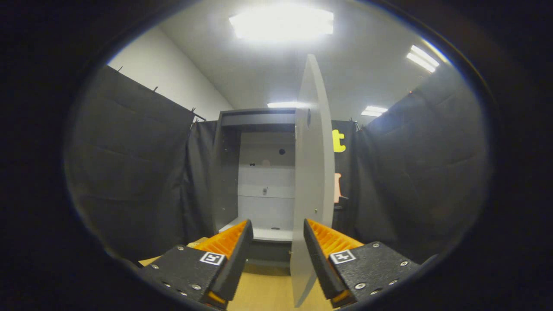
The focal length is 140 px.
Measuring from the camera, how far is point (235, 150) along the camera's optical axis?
2.586 feet

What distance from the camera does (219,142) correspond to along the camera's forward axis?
0.587 meters

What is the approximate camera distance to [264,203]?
0.791m

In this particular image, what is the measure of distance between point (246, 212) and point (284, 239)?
362 mm

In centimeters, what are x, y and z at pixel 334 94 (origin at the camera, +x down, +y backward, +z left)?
(-158.4, -247.1, -112.5)

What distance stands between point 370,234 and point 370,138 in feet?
3.282

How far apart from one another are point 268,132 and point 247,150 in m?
0.185

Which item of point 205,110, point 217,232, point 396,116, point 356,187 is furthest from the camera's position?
point 205,110

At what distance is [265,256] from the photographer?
1.861 feet

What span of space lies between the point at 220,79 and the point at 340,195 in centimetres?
278.0

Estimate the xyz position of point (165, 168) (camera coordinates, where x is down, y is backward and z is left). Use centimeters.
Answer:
(7.6, -94.4, 100.8)

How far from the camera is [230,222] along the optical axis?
658 mm

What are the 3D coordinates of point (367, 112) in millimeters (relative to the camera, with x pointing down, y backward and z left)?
(-1451, -2963, -2291)

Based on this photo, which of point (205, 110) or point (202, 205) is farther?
point (205, 110)

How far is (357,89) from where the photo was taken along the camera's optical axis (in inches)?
84.71

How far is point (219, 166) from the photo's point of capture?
0.589m

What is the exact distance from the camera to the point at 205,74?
1.786 meters

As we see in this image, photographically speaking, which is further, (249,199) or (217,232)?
(249,199)

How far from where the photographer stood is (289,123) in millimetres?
589

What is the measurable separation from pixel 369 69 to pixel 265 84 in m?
1.939

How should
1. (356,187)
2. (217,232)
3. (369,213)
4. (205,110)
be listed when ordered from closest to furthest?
(217,232), (369,213), (356,187), (205,110)

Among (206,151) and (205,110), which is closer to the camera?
(206,151)

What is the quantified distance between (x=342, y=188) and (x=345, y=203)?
0.544 feet
